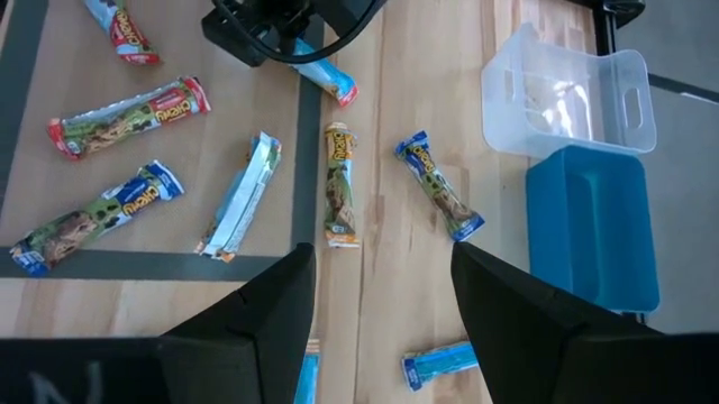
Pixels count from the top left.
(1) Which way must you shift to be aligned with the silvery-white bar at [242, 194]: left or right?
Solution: left
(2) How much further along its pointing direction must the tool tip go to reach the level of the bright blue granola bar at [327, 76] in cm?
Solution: 31.6
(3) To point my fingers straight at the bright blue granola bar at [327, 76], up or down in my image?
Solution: up
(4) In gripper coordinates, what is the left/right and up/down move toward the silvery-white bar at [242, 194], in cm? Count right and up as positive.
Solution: [-11.8, -6.0]
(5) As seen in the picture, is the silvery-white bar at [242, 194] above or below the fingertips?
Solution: above
